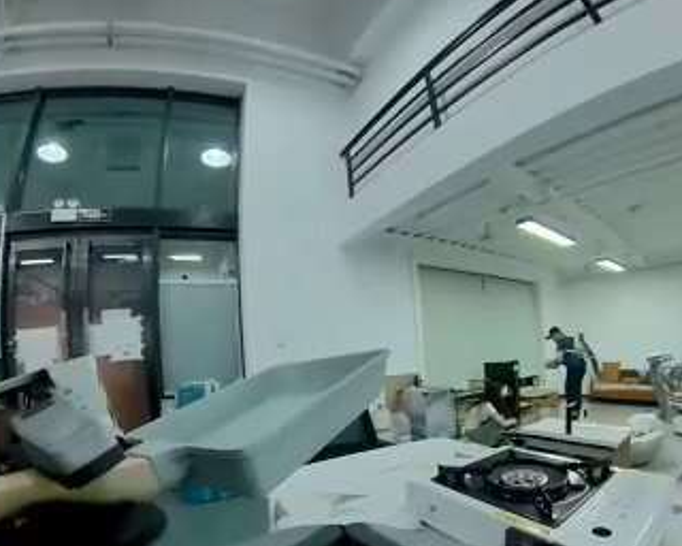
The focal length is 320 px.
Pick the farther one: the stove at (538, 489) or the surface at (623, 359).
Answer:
The surface at (623, 359)
